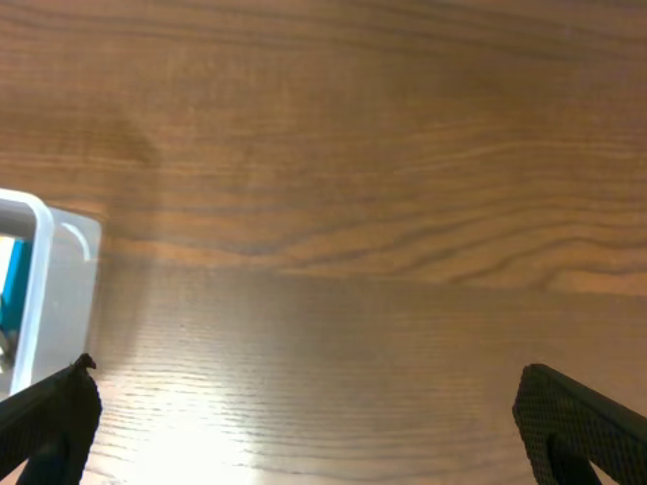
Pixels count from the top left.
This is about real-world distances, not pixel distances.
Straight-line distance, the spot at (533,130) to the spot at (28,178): 430 mm.
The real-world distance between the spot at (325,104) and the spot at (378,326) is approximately 190 mm.
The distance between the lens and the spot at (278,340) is 360 mm.
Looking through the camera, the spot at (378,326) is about 361 mm away.
